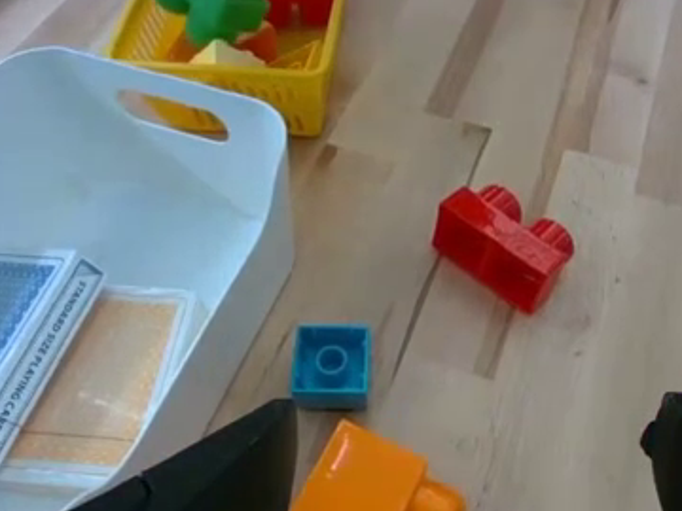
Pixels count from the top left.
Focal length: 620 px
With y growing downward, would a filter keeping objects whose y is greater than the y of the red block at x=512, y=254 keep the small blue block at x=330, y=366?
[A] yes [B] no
A
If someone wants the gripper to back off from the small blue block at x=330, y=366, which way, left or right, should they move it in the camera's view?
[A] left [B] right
B
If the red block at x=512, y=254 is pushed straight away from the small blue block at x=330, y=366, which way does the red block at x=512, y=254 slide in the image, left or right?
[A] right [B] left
A
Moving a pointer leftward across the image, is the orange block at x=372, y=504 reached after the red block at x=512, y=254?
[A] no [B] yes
B
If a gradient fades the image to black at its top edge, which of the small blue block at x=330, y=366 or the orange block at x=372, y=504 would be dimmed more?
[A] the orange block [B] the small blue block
B
